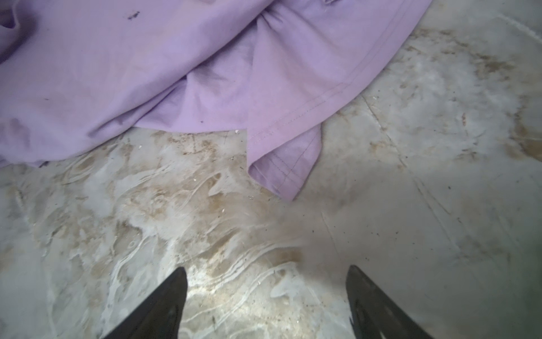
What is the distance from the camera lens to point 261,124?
0.548 ft

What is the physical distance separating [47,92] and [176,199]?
24.7cm

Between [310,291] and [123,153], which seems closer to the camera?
[310,291]

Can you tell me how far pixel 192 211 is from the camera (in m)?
0.17

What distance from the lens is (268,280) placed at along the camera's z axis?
5.87 inches

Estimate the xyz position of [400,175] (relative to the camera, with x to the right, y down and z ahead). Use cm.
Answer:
(10.0, 0.5, 14.2)

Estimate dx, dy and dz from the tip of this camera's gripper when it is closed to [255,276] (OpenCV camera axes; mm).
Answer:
(-8, 31, 57)

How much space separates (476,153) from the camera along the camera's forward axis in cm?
13.3

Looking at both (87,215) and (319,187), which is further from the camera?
(87,215)

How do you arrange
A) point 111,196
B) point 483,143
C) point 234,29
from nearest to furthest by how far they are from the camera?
point 483,143
point 234,29
point 111,196

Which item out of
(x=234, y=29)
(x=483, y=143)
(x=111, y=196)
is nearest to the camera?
(x=483, y=143)

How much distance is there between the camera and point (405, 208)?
13.7 cm

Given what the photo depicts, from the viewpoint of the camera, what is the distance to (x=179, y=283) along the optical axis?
0.281 feet

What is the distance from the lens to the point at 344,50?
168 millimetres

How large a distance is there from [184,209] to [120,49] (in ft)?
0.69

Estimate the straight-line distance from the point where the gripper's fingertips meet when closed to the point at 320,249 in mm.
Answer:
66

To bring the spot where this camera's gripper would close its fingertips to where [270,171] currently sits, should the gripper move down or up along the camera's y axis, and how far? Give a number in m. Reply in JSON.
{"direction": "up", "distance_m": 0.047}

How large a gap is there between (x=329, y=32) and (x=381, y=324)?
201 mm

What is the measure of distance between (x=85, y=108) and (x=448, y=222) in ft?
1.22

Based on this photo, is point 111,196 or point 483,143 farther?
point 111,196

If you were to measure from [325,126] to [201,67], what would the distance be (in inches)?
5.38

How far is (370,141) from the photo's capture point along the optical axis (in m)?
0.15

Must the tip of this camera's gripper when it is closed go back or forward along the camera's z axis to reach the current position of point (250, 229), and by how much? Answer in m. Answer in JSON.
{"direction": "forward", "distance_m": 0.065}

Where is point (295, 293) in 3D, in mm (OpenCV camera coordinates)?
(22, 88, 143)

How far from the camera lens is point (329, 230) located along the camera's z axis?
14.6 cm

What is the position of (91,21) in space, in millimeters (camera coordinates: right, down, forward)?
(-236, -185, 256)

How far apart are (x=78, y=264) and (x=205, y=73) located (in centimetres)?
22.3
